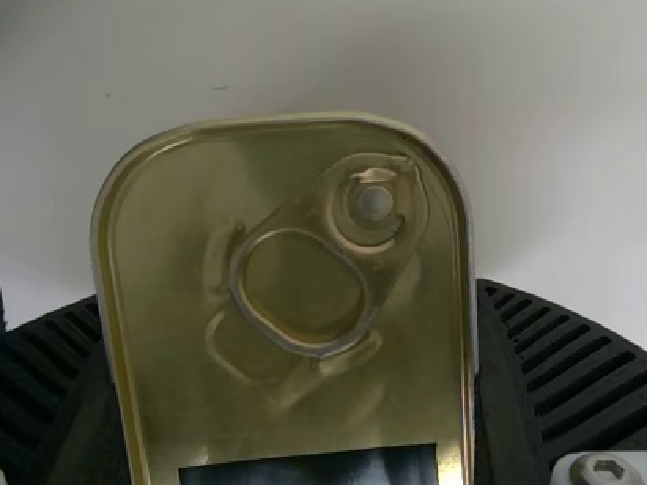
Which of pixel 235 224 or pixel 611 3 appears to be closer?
pixel 235 224

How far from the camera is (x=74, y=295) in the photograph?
150 millimetres

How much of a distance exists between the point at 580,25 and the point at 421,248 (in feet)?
0.289

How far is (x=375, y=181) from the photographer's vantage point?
89 millimetres

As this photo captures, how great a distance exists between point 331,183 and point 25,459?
52mm

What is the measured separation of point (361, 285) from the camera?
0.090 metres

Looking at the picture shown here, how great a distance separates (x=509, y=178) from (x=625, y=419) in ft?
0.267

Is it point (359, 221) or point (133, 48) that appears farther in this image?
point (133, 48)

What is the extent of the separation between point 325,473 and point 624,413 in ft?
0.143

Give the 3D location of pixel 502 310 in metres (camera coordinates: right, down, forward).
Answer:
(0.031, 0.012, 0.105)

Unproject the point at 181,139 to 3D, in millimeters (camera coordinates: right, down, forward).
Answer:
(-20, -14, 87)

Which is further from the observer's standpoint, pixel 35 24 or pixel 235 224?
pixel 35 24

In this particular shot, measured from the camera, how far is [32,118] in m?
0.147

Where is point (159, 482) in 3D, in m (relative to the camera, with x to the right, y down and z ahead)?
(-0.024, 0.036, 0.092)

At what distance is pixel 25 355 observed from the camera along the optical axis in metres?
0.093

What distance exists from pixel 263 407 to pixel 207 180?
0.034 metres

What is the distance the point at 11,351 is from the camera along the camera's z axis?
0.093 meters

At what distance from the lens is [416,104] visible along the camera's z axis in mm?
145

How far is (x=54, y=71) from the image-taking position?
0.146 metres

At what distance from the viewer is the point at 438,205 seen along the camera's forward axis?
0.089 m

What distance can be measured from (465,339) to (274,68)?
8.3 centimetres
